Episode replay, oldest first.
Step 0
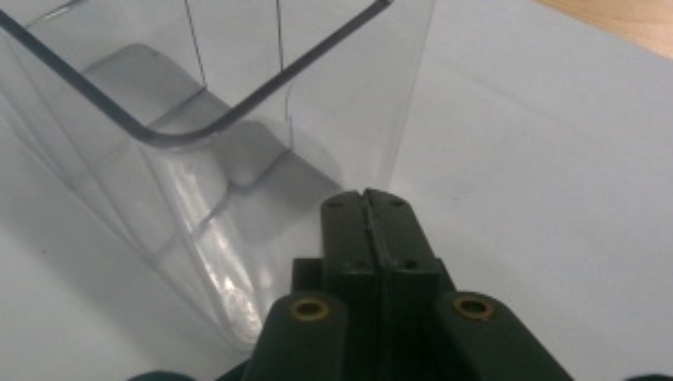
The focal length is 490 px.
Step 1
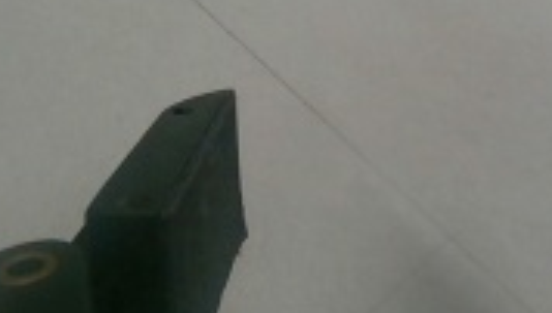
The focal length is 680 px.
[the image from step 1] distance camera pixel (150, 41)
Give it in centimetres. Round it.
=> 19 centimetres
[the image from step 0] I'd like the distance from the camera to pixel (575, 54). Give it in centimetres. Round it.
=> 20 centimetres
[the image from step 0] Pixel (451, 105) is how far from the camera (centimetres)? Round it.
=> 18 centimetres
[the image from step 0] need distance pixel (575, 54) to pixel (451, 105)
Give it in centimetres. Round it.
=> 6 centimetres
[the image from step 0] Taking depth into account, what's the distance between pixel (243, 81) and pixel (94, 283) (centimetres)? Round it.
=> 9 centimetres
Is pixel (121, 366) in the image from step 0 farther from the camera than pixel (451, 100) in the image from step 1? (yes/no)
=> No
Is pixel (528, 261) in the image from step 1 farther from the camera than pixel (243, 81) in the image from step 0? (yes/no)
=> No
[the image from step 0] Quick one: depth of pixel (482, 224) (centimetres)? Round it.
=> 15 centimetres
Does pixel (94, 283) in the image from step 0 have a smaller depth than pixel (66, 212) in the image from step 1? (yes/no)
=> Yes
